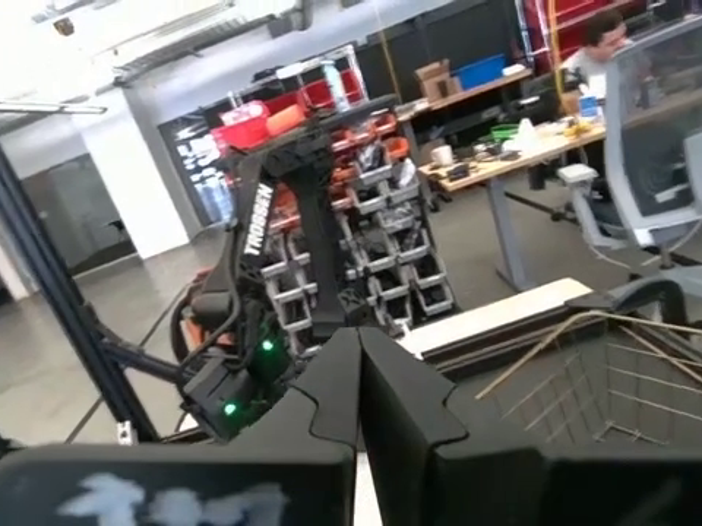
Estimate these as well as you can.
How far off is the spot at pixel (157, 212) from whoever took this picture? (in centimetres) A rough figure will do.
505

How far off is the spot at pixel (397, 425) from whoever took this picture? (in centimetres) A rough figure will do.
7

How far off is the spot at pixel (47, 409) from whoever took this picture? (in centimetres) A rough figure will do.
304

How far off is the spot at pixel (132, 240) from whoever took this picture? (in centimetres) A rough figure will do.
507

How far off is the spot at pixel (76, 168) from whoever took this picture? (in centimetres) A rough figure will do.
483

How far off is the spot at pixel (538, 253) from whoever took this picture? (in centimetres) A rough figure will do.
301

